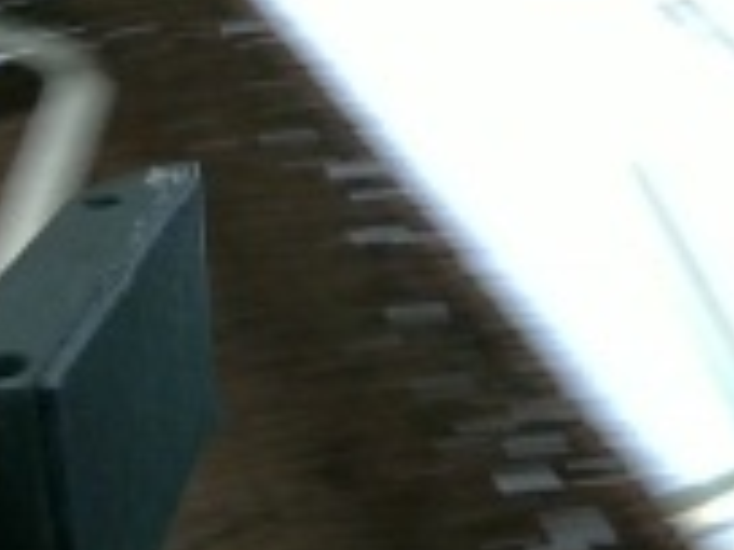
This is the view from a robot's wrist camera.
Prompt: What's the z-distance of the spot at [639, 310] from the camera? Measure in centimetres. Leave out the unit.
Response: 35.5

Prompt: Along the optical axis, what's the offset from the spot at [132, 299] to the spot at [456, 482]? Measure in centimetres. Leave out the unit.
Response: 16.1

Prompt: Between the spot at [412, 196] and the spot at [704, 8], what's closest to the camera?
Response: spot at [412, 196]

